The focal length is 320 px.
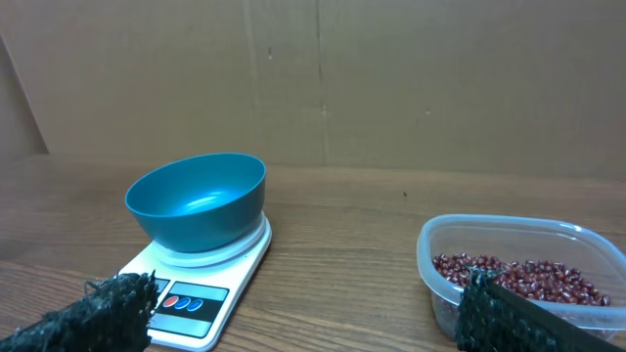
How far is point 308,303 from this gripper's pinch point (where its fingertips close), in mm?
257

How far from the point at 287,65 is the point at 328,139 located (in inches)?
6.35

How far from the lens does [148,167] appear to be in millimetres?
733

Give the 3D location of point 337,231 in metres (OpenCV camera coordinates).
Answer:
(0.039, 0.079, 0.445)

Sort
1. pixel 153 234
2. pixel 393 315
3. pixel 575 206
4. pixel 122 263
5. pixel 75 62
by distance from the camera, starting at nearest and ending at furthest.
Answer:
pixel 393 315, pixel 153 234, pixel 122 263, pixel 575 206, pixel 75 62

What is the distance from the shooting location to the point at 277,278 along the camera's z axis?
0.37 meters

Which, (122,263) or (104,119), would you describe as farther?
(104,119)

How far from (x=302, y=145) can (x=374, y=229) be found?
0.893ft

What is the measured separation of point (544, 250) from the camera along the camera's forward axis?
30.7cm

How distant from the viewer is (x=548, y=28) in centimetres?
46.4

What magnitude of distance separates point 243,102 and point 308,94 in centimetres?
14.2

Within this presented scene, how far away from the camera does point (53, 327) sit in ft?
0.20

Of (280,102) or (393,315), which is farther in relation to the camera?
(280,102)

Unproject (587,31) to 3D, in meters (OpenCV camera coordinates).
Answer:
(0.398, -0.205, 0.452)

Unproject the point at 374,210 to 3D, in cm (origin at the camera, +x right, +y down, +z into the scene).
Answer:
(9.7, 5.5, 48.6)

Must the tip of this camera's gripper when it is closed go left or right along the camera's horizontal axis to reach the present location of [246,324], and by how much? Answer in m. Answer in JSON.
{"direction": "left", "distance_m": 0.063}

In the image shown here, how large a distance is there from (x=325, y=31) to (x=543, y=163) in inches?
17.24

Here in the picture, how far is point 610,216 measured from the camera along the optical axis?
42.4cm

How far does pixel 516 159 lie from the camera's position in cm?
54.7

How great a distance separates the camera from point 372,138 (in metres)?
0.61

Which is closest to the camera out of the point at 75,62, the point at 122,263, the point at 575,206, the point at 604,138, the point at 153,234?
the point at 153,234

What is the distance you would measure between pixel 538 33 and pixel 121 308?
602 mm

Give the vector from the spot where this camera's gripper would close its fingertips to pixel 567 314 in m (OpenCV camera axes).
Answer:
(0.175, 0.060, 0.119)

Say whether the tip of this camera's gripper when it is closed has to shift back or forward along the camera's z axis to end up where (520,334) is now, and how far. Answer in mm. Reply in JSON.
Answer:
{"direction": "back", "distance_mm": 24}

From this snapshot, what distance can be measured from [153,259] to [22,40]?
2.446 feet

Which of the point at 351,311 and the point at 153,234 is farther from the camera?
the point at 153,234

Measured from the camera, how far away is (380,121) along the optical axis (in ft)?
1.93
